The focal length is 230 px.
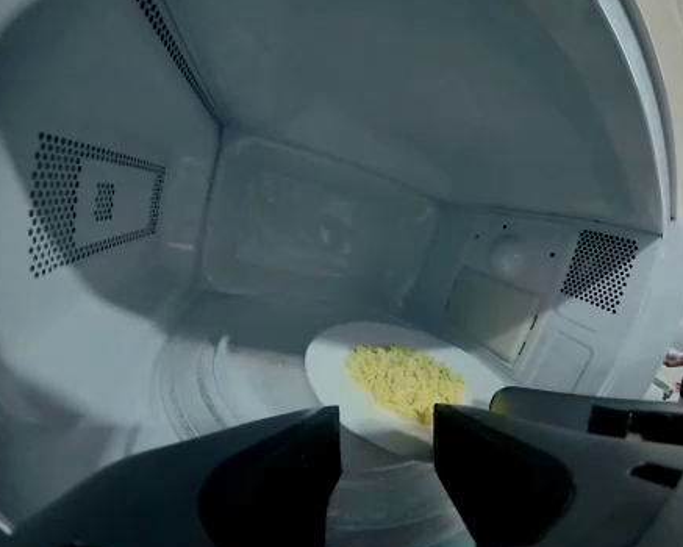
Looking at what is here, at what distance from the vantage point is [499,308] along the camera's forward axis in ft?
0.65

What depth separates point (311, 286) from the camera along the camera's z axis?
0.31 m

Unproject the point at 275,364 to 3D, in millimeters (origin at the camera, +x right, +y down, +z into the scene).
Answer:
(-48, 64, 162)

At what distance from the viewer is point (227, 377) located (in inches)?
5.27

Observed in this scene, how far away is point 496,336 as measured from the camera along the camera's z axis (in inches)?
7.64

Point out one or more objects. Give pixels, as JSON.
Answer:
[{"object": "white plate", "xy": [333, 364]}, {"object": "glass turntable", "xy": [194, 377]}]

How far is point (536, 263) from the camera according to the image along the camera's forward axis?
16.7 centimetres

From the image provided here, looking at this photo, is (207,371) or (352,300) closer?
(207,371)

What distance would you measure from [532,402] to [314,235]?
26.7cm

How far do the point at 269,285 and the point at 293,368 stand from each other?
0.15 meters

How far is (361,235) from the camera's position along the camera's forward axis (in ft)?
1.00

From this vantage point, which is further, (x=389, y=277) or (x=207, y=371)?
(x=389, y=277)

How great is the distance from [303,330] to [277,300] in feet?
0.22

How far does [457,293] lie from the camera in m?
0.26

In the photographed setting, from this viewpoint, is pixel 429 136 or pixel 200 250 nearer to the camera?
pixel 429 136

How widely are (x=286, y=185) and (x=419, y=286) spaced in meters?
0.22

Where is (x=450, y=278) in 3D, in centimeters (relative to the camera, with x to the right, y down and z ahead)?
(13.5, 0.6, 27.2)

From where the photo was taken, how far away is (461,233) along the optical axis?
266 millimetres
